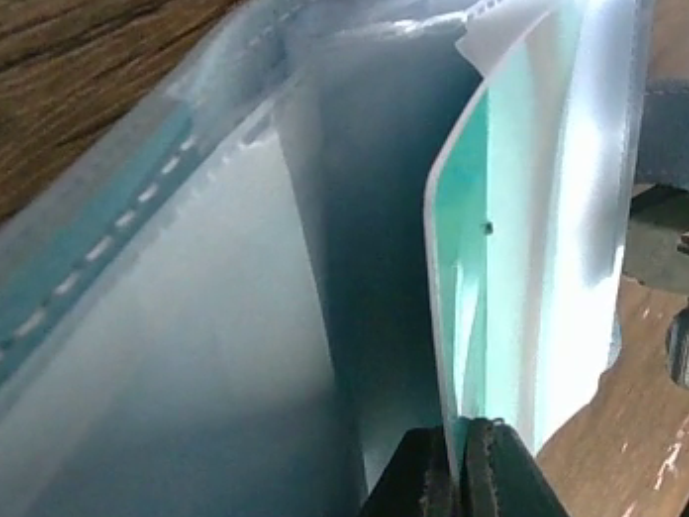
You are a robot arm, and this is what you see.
Prompt: camera to the surface at (x=62, y=185) distance pls
I need it in cm. Digits only.
Response: 6.7

Prompt: What is the depth value of the surface at (x=288, y=8)? I need it in cm. Digits only.
Response: 7.6

Prompt: Could you tell me how far apart the surface at (x=341, y=490) and the surface at (x=426, y=115) really are? I need it in cm. Digits only.
Response: 4.9

